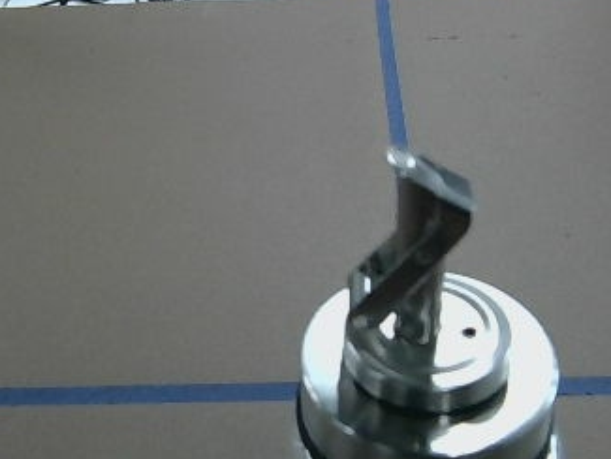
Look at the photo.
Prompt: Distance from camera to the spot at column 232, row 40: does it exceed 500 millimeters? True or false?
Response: True.

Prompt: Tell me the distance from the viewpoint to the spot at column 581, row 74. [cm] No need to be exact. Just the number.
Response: 58

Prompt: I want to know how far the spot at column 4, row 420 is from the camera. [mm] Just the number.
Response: 371

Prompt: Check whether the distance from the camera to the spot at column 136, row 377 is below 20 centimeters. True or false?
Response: False.

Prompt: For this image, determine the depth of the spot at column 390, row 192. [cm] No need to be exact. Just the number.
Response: 49

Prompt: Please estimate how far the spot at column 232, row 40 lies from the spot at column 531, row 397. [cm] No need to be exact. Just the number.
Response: 51

